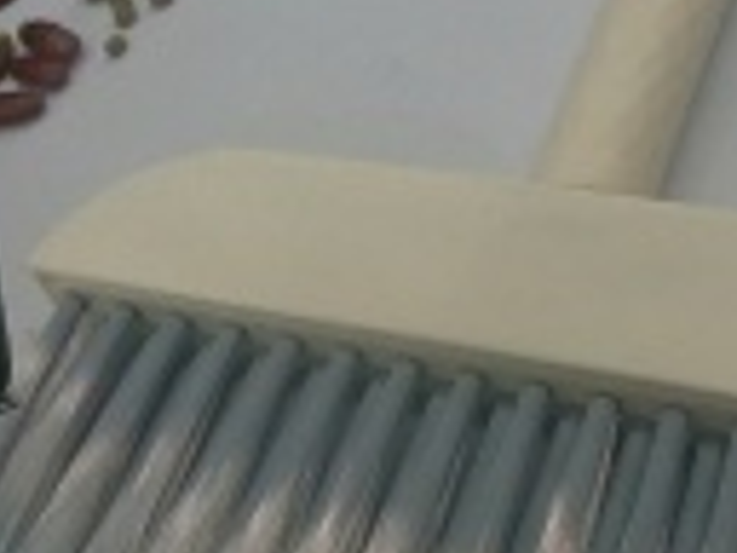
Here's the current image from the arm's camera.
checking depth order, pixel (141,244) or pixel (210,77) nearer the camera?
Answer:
pixel (141,244)
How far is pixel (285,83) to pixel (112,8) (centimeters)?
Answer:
5.3
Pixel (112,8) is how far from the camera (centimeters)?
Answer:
27.7
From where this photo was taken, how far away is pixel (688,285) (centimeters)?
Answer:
17.3
